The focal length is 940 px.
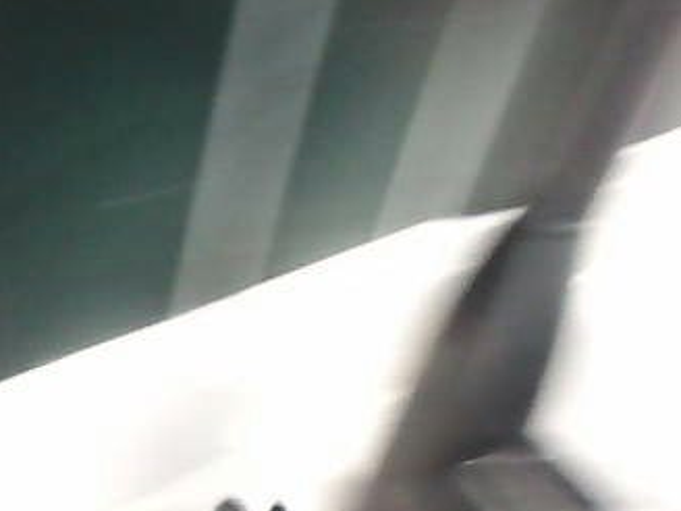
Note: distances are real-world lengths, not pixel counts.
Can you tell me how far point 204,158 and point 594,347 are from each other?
0.217 m

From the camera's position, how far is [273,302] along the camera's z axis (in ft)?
0.833

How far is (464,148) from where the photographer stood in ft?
0.933

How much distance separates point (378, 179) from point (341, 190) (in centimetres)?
1.4

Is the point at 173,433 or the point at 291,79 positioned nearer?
the point at 291,79

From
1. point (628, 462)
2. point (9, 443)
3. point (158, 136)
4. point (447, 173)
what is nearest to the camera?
point (158, 136)

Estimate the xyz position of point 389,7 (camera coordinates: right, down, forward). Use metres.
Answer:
(0.012, -0.059, 0.218)

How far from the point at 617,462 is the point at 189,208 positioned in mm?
190

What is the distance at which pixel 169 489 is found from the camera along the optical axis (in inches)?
10.51

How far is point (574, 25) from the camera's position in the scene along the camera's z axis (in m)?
0.281

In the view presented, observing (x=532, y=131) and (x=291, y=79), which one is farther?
(x=532, y=131)

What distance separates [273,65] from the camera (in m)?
0.206

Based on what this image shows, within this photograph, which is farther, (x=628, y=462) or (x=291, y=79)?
(x=628, y=462)

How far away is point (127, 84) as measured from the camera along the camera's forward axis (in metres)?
0.185

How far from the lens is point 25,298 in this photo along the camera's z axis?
0.205 meters

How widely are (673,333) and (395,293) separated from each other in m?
0.156

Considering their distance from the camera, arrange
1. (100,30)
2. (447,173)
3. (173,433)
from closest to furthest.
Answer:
(100,30) → (173,433) → (447,173)

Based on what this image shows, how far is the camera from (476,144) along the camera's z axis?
28.9cm

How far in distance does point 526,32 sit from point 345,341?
0.106 m

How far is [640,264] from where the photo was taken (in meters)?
0.416

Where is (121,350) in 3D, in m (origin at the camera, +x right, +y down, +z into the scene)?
(-0.052, 0.022, 0.228)

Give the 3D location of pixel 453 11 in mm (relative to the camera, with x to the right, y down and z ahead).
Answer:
(29, -62, 236)
